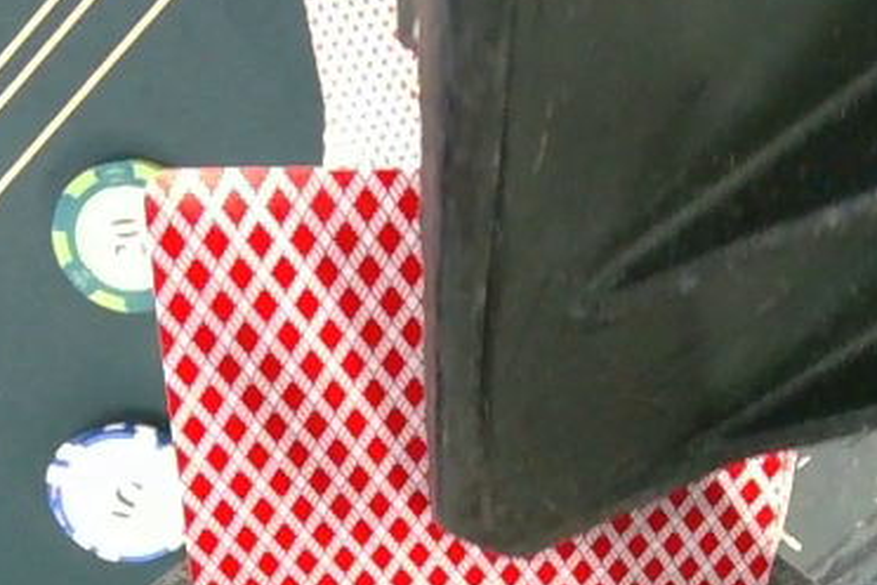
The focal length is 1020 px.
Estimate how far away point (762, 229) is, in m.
0.067
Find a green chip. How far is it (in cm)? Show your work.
Pixel: (97, 213)
Edge pixels: (102, 304), (107, 163)
Apparent span = √((107 - 102)² + (304 - 163)²) = 141 px
Physical span ≈ 3.7 cm
Depth = focal length · physical span / apparent span = 1020 · 3.7 / 141 = 26.8 cm
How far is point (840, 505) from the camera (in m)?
0.321
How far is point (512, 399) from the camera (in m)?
0.078
